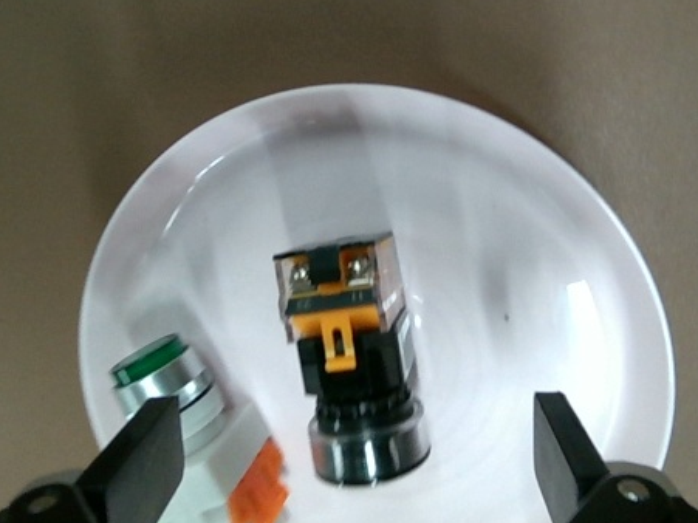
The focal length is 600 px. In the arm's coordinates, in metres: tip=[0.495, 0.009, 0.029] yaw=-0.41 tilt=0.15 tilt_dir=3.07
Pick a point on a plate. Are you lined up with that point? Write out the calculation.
Plate: at (533, 296)
Going straight down, the gripper lands at: (357, 404)
Error right in the picture ~ 0.050 m
Error up in the picture ~ 0.022 m
Picture right, in the arm's axes = (cos(yaw), sin(yaw)) = (cos(-0.41), sin(-0.41)) = (0.917, -0.399)
Picture up, in the arm's axes = (-sin(yaw), cos(yaw)) = (0.399, 0.917)
Move = error right * picture right + error up * picture up = 0.050 * (0.917, -0.399) + 0.022 * (0.399, 0.917) = (0.055, 0.000) m
New position = tip + move = (0.495, 0.009) + (0.055, 0.000) = (0.550, 0.009) m
Length of the move = sqrt(0.055**2 + 0.000**2) = 0.055 m
Lined up (within 0.02 m)? 0.055 >= 0.02, so no
